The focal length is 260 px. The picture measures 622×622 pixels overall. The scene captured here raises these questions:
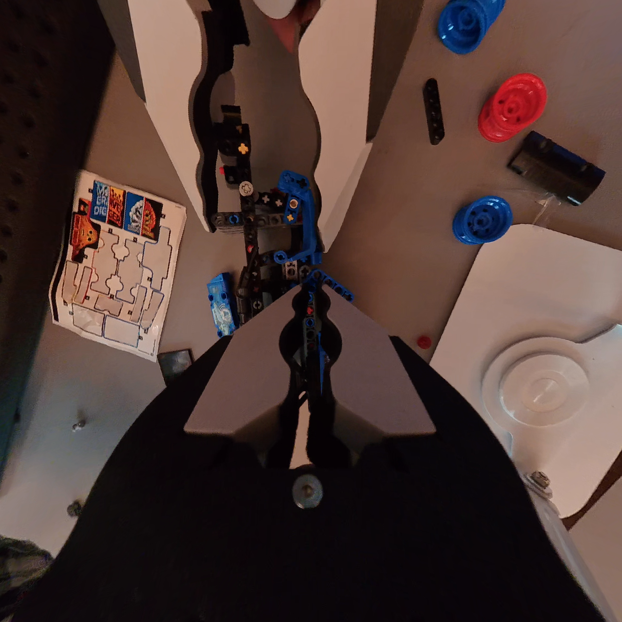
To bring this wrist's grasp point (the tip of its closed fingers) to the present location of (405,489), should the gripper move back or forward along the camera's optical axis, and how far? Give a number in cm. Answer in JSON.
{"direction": "back", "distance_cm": 10.3}

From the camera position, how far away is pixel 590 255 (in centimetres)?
19.0

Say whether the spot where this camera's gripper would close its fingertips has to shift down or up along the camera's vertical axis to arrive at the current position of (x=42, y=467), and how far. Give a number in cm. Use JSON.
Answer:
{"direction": "down", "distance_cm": 18.4}

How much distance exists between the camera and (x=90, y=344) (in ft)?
0.810

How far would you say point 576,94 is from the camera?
175 mm

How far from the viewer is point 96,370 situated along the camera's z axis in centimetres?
25.2

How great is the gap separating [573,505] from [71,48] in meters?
0.534

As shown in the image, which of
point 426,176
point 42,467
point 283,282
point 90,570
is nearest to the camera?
point 90,570

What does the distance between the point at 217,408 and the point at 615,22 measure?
0.318m

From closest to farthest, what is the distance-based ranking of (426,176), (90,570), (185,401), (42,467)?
(90,570)
(185,401)
(426,176)
(42,467)

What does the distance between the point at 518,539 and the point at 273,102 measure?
0.833 ft

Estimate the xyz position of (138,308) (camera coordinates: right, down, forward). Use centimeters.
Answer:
(-15.6, -0.2, 23.5)

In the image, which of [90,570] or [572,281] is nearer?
[90,570]

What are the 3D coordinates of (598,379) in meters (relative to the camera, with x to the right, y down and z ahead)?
(0.223, 0.053, 0.203)

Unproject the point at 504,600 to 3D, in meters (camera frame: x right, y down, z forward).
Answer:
(0.028, 0.042, 0.038)

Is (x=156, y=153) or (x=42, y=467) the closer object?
(x=156, y=153)

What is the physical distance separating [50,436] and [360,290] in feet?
1.149

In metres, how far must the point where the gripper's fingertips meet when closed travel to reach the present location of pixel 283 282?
0.017

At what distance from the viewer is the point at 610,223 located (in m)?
0.187

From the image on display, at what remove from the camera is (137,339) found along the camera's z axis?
9.50 inches

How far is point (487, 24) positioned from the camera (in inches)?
6.15

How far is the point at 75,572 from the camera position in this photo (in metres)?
0.043

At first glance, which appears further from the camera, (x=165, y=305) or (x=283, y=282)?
(x=165, y=305)

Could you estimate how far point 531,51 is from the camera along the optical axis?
6.82 inches

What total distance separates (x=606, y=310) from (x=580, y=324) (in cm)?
1.9

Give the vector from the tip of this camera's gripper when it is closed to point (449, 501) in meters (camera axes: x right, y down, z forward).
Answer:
(0.025, 0.050, -0.104)

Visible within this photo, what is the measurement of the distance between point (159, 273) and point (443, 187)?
0.240 m
